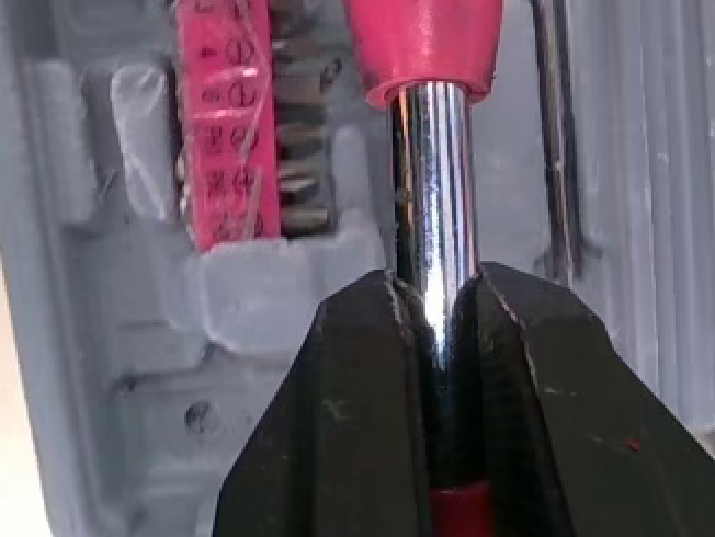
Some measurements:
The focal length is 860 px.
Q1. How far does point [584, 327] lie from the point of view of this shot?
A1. ~0.076 metres

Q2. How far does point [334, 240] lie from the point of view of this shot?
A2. ~0.159 metres

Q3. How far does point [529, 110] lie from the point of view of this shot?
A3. ~0.155 metres

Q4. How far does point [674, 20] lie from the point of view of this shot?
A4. ~0.149 metres

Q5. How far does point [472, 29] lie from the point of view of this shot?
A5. ~0.099 metres

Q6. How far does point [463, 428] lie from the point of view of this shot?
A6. ~0.091 metres

